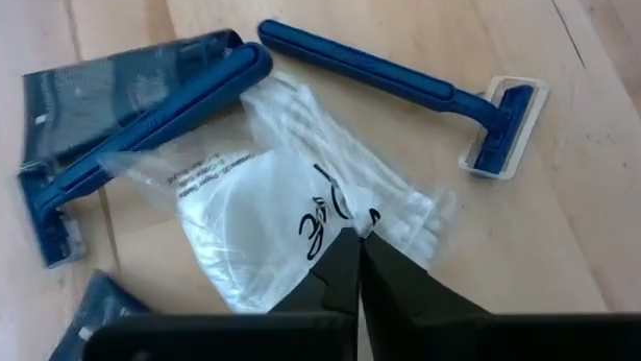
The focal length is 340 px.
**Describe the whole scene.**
Two blue disposable razors lie on a light wooden surface, one of them with a clear cover over its head. Between them are a white packet with black script lettering and a clear packet of white sticks that look like cotton swabs, with dark navy packets at the left. The dark jaws of a gripper reach in from the bottom edge, with their tips at the white packet.

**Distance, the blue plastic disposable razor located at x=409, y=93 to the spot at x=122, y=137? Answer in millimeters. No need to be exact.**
about 106 millimetres

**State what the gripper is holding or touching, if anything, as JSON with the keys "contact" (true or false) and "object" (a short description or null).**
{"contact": true, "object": "white plastic packet with black script lettering"}

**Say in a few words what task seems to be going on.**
Picking up small packaged toiletries

